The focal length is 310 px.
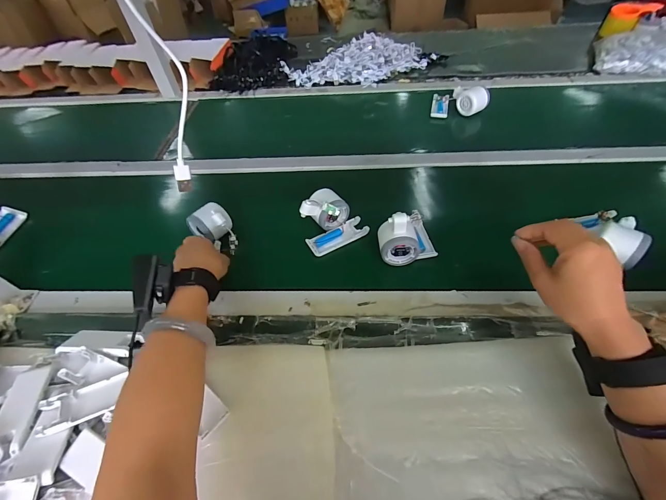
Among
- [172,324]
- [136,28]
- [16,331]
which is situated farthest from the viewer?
[136,28]

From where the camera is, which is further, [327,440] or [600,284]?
[327,440]

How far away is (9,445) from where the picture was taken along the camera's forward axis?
12.61 inches

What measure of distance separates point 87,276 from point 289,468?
52.8 centimetres

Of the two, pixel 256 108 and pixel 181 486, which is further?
pixel 256 108

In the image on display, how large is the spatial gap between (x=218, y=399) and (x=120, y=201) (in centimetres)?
54.8

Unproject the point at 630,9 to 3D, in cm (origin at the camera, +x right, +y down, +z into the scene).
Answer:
(91.8, -74.3, 96.4)

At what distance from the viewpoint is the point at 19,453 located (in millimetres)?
324

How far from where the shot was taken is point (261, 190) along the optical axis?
0.62 meters

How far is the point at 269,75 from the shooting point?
0.95m

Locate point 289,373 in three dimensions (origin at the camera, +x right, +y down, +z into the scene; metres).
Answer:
(-0.053, 0.152, 0.386)

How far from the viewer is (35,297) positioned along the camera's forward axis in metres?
0.49

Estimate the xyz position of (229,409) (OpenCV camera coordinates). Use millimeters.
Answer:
(-117, 181, 354)

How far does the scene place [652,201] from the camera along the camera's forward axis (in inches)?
41.16

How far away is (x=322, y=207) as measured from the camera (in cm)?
50.2

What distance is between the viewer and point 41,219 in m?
0.63

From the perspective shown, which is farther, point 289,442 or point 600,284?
point 289,442

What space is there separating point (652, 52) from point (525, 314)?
89.2 cm

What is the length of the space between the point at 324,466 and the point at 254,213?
449 mm

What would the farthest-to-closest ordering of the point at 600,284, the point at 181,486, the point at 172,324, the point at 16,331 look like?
the point at 16,331, the point at 172,324, the point at 600,284, the point at 181,486

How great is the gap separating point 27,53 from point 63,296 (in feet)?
3.71

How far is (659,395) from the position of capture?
0.853ft

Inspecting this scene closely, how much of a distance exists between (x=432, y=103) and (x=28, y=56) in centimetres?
134.9
